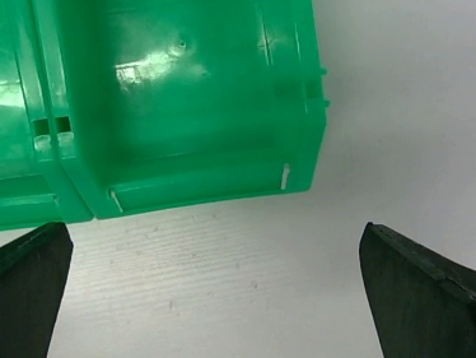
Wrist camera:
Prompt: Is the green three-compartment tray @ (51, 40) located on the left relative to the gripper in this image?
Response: Yes.

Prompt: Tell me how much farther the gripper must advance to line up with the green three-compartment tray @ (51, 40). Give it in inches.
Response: 3.9 inches.

